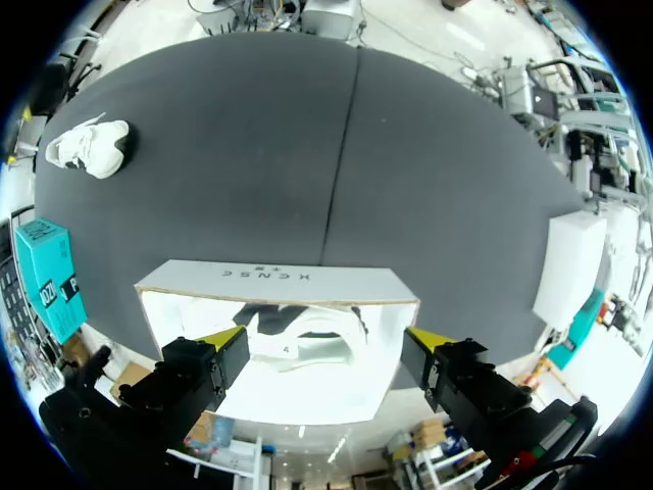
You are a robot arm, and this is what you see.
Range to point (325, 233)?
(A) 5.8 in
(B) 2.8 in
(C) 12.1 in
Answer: C
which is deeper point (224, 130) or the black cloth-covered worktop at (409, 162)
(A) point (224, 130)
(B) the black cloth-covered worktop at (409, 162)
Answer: B
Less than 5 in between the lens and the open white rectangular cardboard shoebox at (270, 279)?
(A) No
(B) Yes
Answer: A
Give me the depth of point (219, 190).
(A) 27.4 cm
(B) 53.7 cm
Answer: A
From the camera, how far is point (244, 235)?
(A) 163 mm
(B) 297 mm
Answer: B
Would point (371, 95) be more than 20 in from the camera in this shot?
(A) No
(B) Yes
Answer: A
